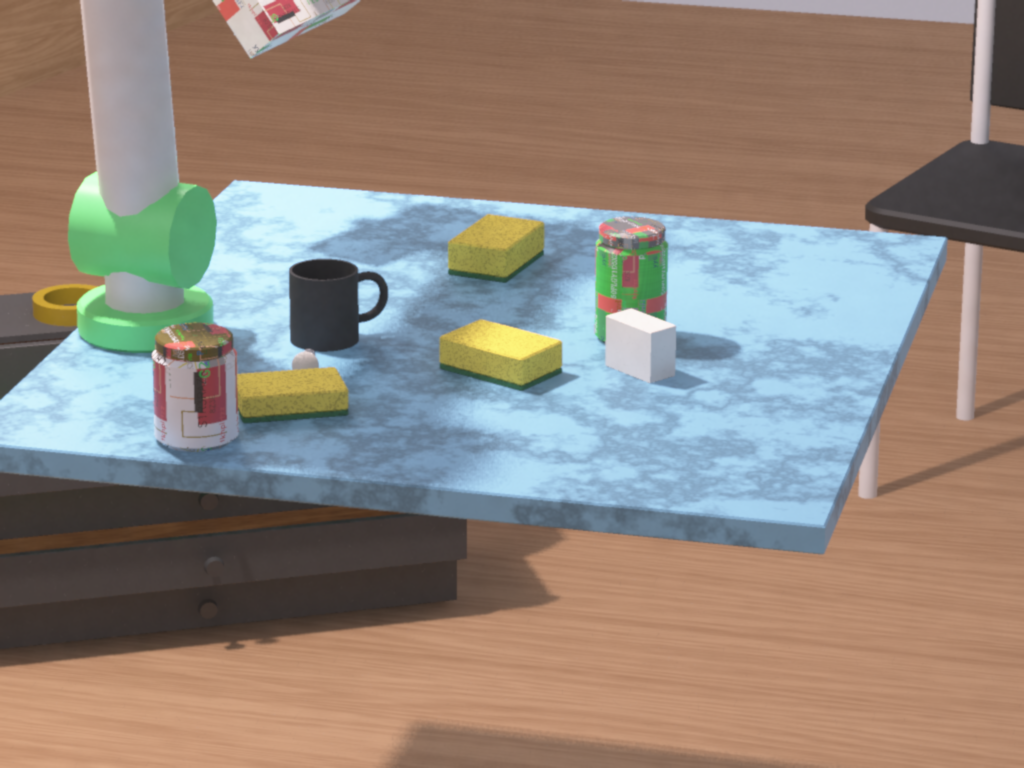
Along the viewing axis, the point at 34,346 lies beyond the mug seen at 329,304 by 1.06 meters.
Relative to the camera, the point at 612,532 sits at a depth of 3.43 meters.
The estimated depth of the sponge seen at 496,248 from the camera is 4.02 meters.
When the point at 179,374 and the point at 18,645 are compared by distance to the camera, the closer is the point at 179,374.
From the camera's viewpoint, the farther of the point at 126,245 and the point at 357,563 is the point at 357,563.
